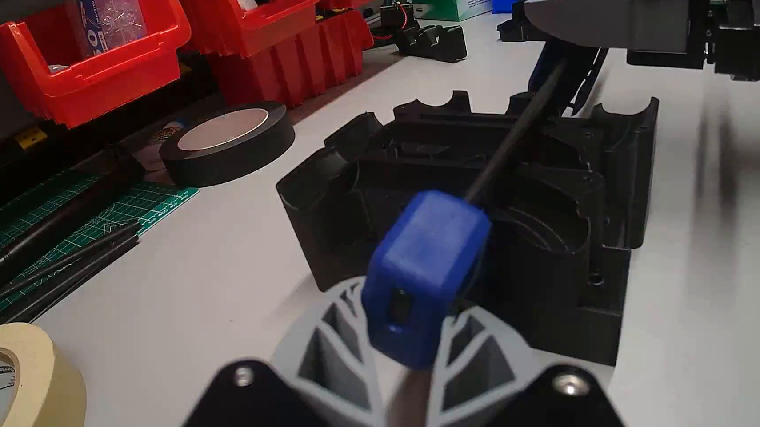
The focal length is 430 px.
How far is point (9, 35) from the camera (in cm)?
20.6
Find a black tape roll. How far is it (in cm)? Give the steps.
Location: (225, 141)
Edges: (165, 165), (291, 123)
Apparent size = sqrt((291 - 165)^2 + (165 - 123)^2) = 133 px
Real size: about 10.4 cm
Distance = focal length * real size / apparent size = 430 * 10.4 / 133 = 33.6 cm
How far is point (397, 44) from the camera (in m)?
0.555
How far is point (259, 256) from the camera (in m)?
0.233
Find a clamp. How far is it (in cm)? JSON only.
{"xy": [423, 274], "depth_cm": 10.6}
